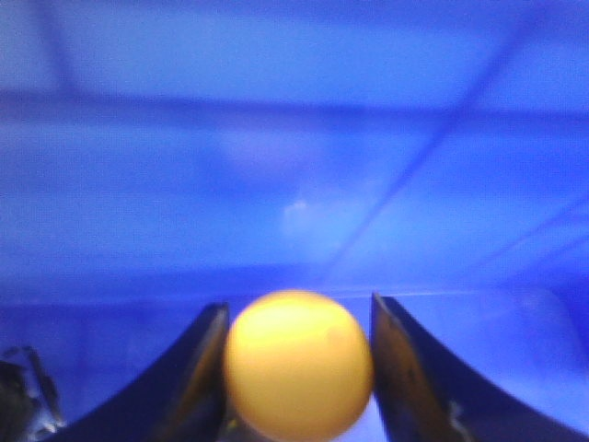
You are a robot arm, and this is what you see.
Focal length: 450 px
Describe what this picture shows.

A round orange object sits between two dark gripper fingers in front of a bright blue surface crossed by darker lines.

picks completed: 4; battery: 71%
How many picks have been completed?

4 picks

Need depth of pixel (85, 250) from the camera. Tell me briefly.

Pixel (85, 250) lies at roughly 13.0 cm from the camera.

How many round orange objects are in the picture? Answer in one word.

One

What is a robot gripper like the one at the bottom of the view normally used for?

Grasping and holding objects

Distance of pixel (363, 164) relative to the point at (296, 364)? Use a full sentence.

The actual distance between the point at (296, 364) and pixel (363, 164) is close to 4.9 cm.

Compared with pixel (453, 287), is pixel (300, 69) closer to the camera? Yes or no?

yes

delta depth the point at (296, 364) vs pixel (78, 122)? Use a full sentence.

How much farther the point at (296, 364) is than pixel (78, 122) from the camera: 2.3 cm.

